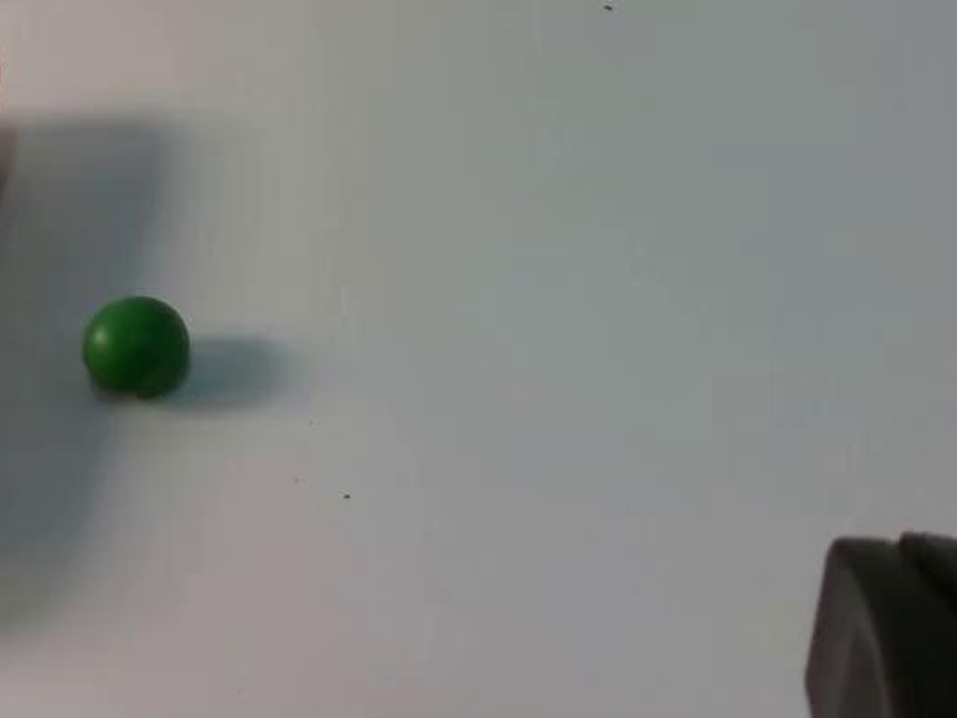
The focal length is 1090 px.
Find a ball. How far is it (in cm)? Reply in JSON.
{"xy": [137, 346], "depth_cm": 45.8}
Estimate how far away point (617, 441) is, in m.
0.452
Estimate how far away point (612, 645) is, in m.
0.394
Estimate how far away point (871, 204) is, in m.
0.537
